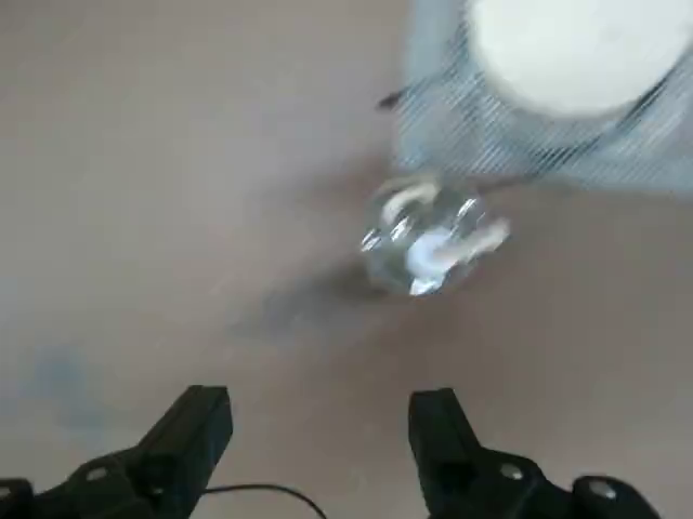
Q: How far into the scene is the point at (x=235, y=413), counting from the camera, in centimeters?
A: 34.1
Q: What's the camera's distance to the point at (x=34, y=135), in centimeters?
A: 29.5
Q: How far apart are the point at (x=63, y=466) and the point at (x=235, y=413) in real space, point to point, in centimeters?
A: 16.5
